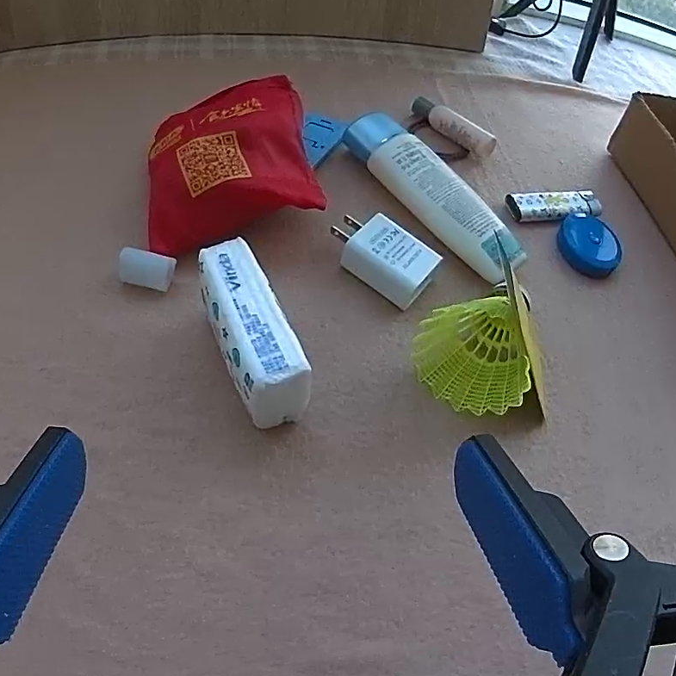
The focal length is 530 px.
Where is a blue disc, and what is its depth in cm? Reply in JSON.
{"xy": [590, 246], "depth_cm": 30.5}
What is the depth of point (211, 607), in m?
0.195
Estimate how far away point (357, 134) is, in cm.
33.8
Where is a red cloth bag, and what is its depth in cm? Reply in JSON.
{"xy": [226, 160], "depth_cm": 28.2}
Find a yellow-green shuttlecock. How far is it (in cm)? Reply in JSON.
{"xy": [470, 359], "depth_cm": 24.4}
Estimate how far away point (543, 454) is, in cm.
23.8
